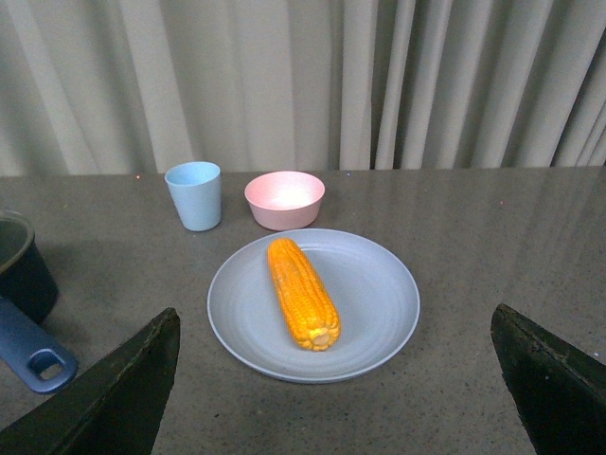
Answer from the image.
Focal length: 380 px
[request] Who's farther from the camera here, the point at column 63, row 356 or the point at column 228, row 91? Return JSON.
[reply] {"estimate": "point at column 228, row 91"}
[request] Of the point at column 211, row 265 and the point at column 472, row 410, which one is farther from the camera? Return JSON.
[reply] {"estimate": "point at column 211, row 265"}
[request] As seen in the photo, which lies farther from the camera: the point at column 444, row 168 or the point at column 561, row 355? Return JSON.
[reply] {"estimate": "point at column 444, row 168"}
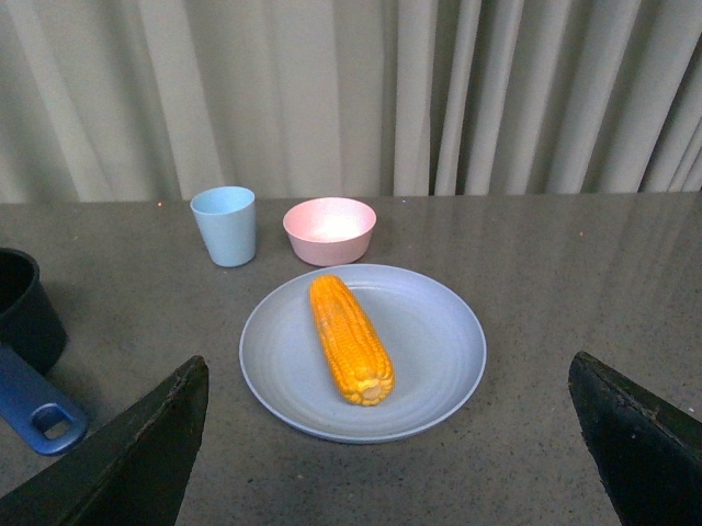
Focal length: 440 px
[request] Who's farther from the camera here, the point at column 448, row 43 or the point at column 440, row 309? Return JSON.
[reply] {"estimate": "point at column 448, row 43"}
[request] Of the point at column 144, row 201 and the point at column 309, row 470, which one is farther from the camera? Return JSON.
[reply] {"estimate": "point at column 144, row 201"}
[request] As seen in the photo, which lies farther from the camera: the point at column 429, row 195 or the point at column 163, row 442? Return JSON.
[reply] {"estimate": "point at column 429, row 195"}
